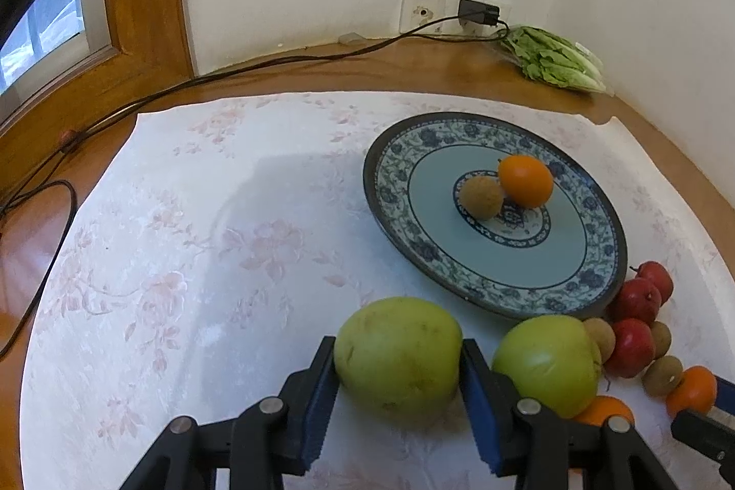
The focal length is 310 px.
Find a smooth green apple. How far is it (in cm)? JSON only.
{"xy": [398, 360], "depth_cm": 9.1}
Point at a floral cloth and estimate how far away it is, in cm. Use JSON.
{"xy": [205, 233], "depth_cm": 14.9}
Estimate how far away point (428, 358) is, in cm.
9.3
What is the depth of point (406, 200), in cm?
17.3
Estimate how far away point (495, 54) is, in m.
0.42
